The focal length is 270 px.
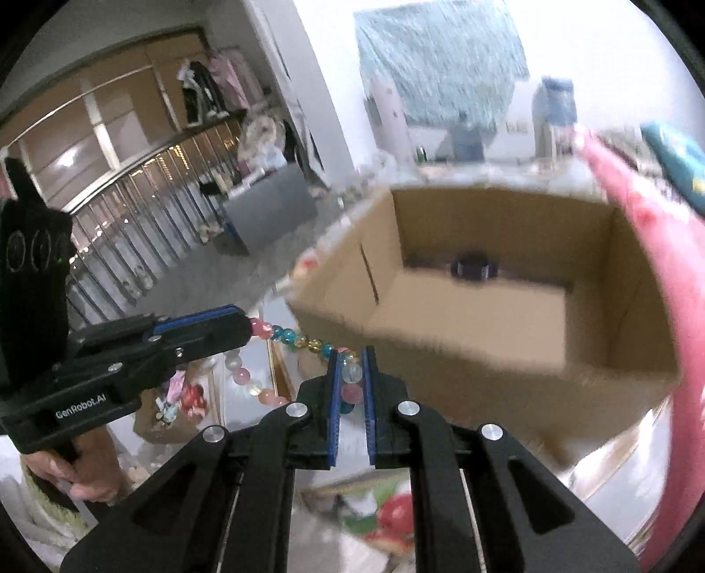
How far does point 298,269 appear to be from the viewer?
1.528 ft

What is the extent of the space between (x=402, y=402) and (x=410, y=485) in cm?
16.1

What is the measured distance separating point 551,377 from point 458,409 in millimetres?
101

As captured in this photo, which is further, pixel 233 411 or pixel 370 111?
pixel 370 111

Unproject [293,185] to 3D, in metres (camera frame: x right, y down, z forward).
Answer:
(-0.358, -0.674, 1.623)

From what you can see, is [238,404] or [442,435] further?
[238,404]

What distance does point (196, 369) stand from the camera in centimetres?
35.3

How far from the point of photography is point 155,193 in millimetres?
1884

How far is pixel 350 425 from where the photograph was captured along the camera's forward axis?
0.237m

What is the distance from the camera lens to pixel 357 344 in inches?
7.68

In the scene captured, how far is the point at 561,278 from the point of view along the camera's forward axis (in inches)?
10.61

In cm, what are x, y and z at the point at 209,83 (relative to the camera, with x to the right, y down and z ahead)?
(-116.3, -172.5, 153.6)

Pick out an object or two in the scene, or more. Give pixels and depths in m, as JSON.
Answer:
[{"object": "railing", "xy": [146, 212], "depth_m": 1.849}, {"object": "box", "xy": [463, 318], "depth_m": 0.287}, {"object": "dark watch", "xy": [472, 268], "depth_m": 0.320}]

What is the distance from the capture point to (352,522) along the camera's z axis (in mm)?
167

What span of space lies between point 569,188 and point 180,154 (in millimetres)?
2801

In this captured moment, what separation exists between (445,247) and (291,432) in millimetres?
337

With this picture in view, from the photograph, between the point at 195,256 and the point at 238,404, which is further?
the point at 195,256

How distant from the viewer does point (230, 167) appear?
2.426m
